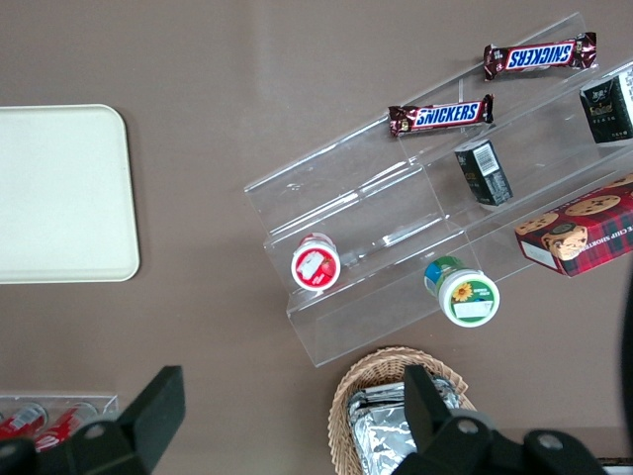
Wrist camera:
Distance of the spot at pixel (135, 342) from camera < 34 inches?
yes
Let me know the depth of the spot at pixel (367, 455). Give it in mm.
about 533 millimeters
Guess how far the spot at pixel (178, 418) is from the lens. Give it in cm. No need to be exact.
about 14 centimeters
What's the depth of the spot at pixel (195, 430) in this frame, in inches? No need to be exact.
about 25 inches
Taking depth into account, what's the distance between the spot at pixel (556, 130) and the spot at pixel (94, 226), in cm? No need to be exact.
about 67 centimeters
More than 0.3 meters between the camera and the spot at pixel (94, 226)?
yes
